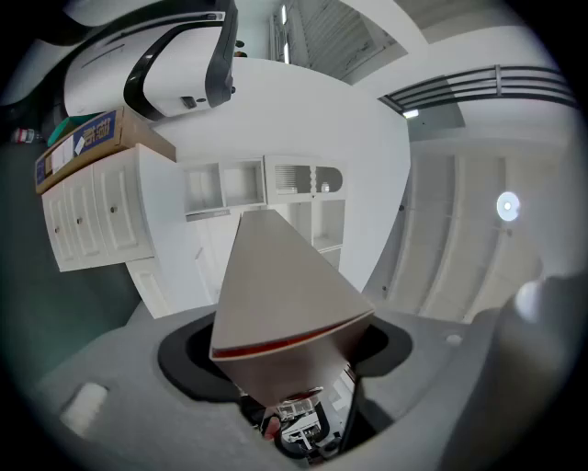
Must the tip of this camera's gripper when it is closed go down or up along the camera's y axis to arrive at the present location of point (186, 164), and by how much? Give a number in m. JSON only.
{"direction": "up", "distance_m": 0.461}

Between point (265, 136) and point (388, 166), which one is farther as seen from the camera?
point (388, 166)

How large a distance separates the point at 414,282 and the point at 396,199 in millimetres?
4286

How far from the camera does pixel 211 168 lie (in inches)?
31.66

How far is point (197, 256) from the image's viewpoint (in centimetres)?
84.3

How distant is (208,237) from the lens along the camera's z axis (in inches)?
38.97

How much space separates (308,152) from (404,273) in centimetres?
574.0

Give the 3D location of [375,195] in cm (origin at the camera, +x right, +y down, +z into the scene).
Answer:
(105.9, -50.3, 159.8)

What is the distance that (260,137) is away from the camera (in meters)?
0.938

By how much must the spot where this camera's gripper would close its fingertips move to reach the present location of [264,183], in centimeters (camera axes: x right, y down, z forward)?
(-18.8, -37.2, 71.6)

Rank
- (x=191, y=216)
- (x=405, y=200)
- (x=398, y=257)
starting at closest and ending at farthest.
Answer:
(x=191, y=216) < (x=405, y=200) < (x=398, y=257)

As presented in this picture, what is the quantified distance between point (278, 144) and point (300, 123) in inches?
11.79

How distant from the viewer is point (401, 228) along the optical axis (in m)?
4.401

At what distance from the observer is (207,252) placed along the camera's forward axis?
1.009 meters

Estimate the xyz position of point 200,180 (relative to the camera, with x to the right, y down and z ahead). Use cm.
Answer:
(-67.4, -39.4, 86.9)

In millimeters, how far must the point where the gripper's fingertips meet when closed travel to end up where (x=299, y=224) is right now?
1138

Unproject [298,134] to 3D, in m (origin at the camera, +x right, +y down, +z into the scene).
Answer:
(0.044, -0.856, 1.039)

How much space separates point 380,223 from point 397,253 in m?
4.117

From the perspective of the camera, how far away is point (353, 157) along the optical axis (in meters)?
1.318

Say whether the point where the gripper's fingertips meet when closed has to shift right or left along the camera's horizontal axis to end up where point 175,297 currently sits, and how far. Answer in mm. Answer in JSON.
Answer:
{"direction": "left", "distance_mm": 520}

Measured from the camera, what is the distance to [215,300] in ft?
3.296

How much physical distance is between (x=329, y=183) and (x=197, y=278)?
1.142 metres

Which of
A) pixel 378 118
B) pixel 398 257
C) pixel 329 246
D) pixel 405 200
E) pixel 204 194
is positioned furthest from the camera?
pixel 398 257

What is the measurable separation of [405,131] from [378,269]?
4.519 m

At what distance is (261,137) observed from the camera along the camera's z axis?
94.1cm

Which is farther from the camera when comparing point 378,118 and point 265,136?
point 378,118

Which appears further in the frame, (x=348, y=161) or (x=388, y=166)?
(x=388, y=166)
